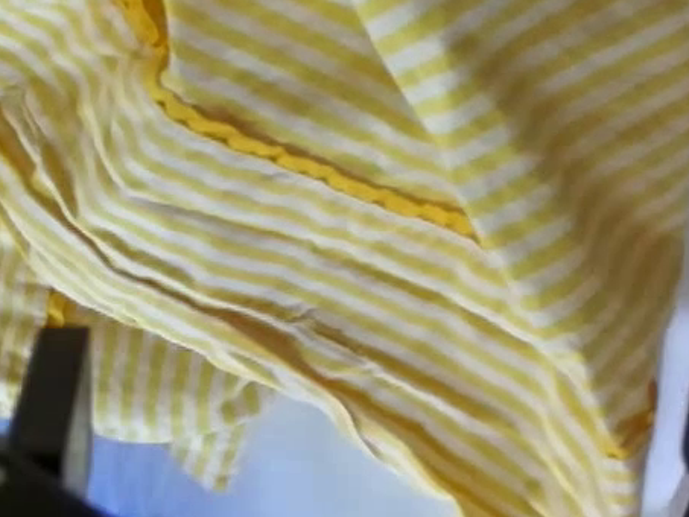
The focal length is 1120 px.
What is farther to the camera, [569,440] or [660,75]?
[569,440]

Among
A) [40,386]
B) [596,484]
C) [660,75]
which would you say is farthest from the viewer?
[596,484]

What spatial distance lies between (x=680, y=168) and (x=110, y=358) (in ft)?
0.555

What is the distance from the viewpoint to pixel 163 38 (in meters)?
0.277

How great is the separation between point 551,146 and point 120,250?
0.123 m

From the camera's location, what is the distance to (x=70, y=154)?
30.4cm

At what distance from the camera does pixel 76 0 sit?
10.73 inches

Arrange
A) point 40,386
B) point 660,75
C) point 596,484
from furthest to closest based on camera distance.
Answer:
1. point 596,484
2. point 660,75
3. point 40,386

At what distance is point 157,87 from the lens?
0.902 feet

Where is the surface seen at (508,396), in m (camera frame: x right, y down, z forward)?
(0.043, 0.037, 0.309)

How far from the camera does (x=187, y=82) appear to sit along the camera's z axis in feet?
0.886

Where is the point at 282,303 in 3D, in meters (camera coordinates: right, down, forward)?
(-0.018, 0.012, 0.305)

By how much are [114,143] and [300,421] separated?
12.1 centimetres

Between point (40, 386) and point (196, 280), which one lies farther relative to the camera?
point (196, 280)

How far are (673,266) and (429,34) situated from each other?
0.092m

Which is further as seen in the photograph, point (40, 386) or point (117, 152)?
point (117, 152)

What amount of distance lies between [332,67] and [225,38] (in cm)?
2.7

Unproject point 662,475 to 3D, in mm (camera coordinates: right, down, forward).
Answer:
(87, 61, 330)

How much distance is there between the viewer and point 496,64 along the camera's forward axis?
0.755 ft

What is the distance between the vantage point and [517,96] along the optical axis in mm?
234

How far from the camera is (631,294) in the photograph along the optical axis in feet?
0.860

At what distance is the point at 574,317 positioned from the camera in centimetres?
25.0

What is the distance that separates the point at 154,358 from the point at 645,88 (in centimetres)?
16.1
